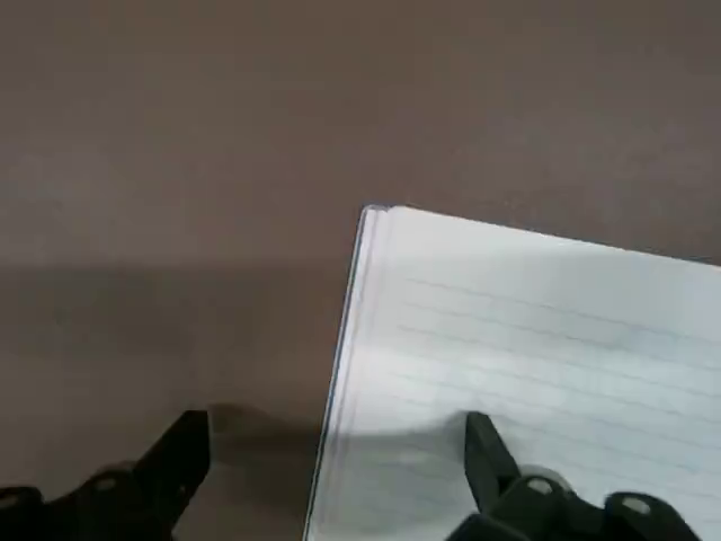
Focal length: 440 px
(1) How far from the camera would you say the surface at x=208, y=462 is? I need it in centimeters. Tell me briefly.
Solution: The depth is 14.1 centimeters.
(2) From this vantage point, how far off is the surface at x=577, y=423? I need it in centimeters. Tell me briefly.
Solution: The surface at x=577, y=423 sits about 14.4 centimeters away.
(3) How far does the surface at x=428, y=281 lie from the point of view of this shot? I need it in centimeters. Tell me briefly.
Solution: 14.4 centimeters or so.
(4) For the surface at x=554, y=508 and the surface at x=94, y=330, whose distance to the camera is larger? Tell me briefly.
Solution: The surface at x=94, y=330 lies farther out.
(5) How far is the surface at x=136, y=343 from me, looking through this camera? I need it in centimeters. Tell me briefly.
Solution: Close to 15.2 centimeters.
